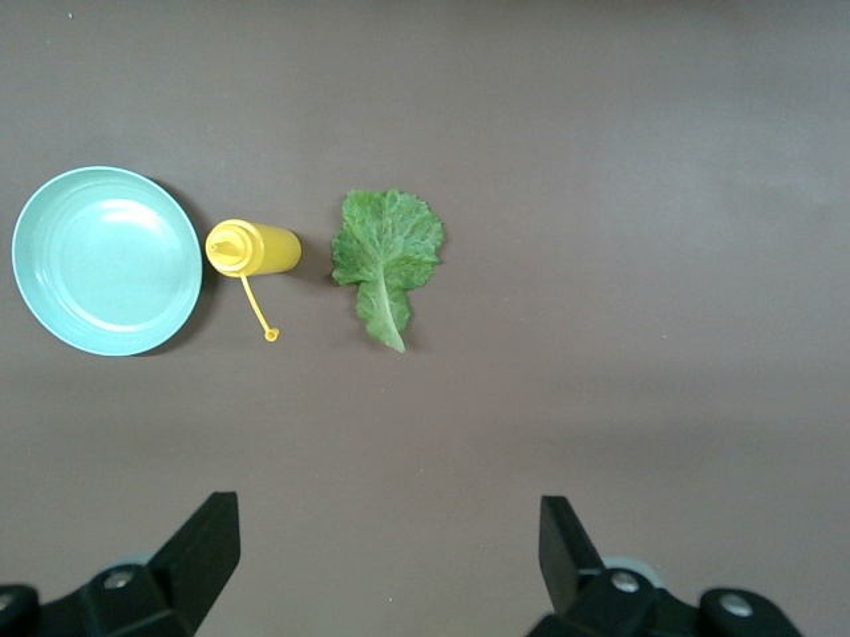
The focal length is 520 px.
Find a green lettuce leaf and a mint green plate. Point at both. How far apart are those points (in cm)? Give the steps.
Green lettuce leaf: pixel (388, 242), depth ≈ 54.1 cm
Mint green plate: pixel (104, 244), depth ≈ 55.3 cm
Gap across the image ≈ 31.0 cm
Depth gap = 55.3 - 54.1 = 1.2 cm
Total distance = sqrt(gap across the image^2 + depth gap^2) = sqrt(31.0^2 + 1.2^2) = 31.0 cm
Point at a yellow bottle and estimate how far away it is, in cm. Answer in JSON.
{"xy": [243, 248], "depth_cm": 41.0}
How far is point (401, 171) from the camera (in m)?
0.549
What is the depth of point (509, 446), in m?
0.591
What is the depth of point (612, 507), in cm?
60.1
